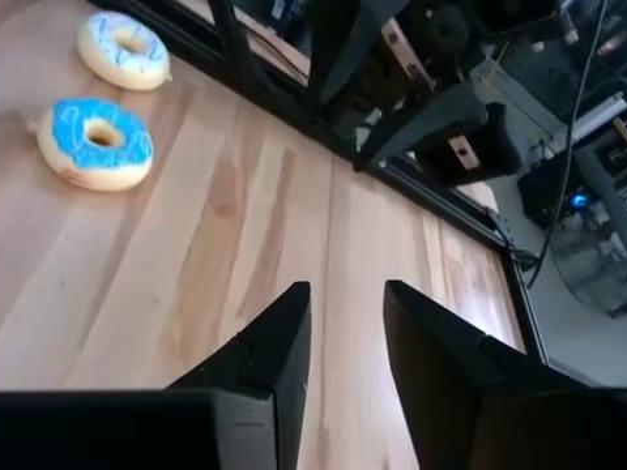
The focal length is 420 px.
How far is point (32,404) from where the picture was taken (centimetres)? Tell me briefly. In camera coordinates, point (32,404) has a depth of 3.5 cm.
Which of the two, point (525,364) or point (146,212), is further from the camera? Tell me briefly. Of point (525,364) and point (146,212), the one farther from the camera is point (146,212).
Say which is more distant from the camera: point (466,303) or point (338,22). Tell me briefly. In this photo, of point (466,303) and point (338,22), the more distant one is point (466,303).
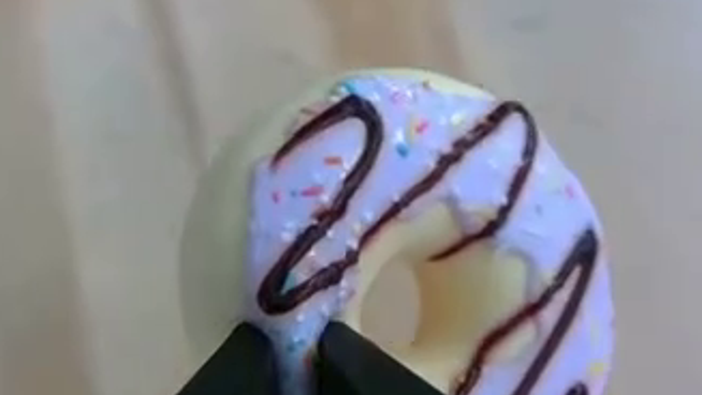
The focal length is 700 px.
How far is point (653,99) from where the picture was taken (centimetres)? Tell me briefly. In camera coordinates, point (653,99) has a depth of 24.0 cm.
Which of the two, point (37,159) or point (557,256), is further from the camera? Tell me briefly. Of point (37,159) and point (557,256), the one farther from the camera is point (37,159).
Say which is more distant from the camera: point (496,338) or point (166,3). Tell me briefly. In this photo, of point (496,338) and point (166,3), the more distant one is point (166,3).
